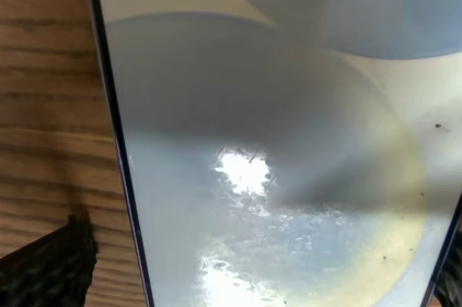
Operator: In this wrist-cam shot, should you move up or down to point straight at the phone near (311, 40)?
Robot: up
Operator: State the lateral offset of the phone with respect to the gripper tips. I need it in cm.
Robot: 1.0 to the right
